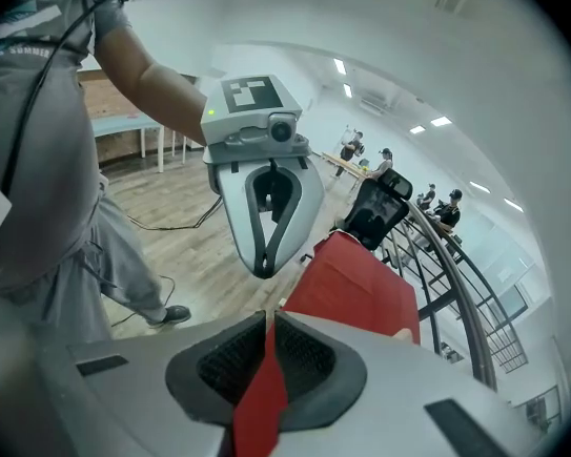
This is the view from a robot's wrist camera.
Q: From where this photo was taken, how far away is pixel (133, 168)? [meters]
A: Approximately 1.885 meters.
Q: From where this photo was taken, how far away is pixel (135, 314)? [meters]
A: Approximately 0.786 meters.
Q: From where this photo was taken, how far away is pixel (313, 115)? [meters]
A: Approximately 6.929 meters.
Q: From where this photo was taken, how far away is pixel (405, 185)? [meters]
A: Approximately 1.402 meters.
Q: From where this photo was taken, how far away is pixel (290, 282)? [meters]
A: Approximately 1.640 meters.
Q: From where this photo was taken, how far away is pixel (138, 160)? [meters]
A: Approximately 2.094 meters.
